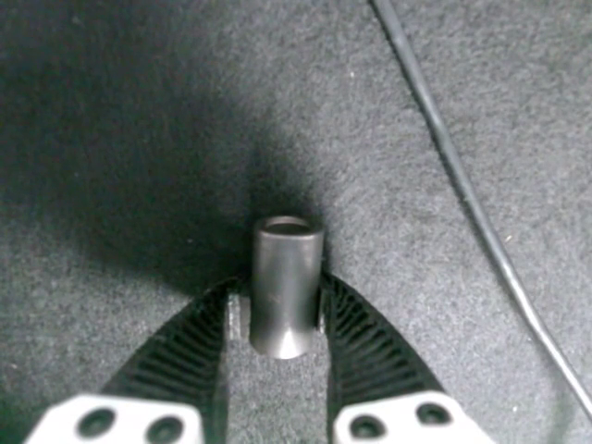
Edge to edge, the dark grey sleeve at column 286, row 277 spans 1.8cm.
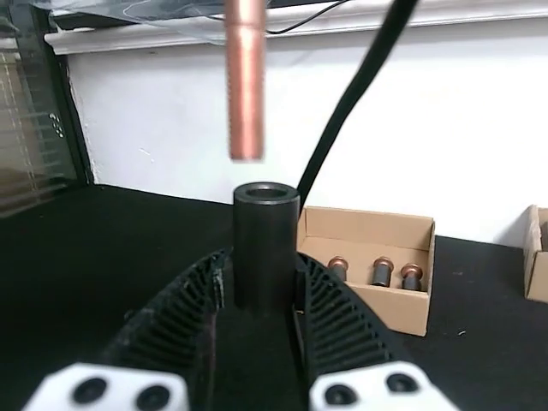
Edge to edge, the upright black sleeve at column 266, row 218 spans 2.0cm.
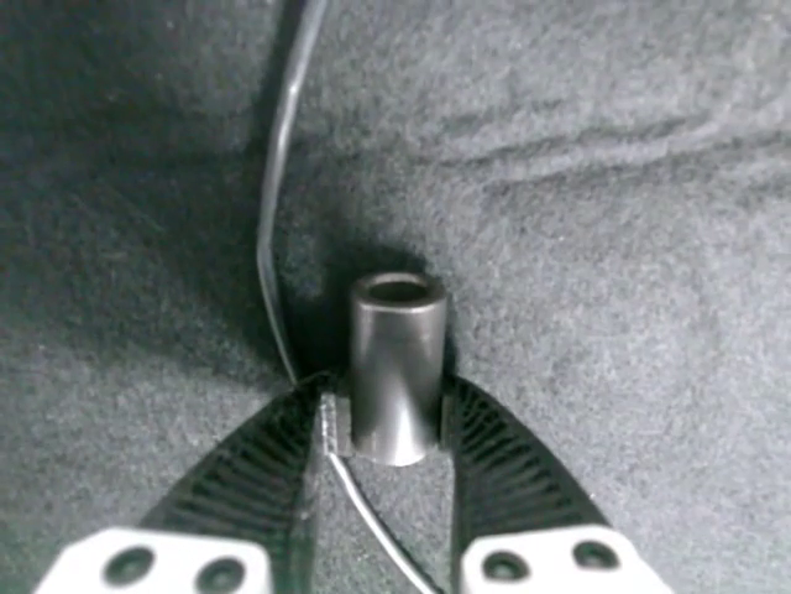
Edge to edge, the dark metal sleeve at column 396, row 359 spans 2.1cm.
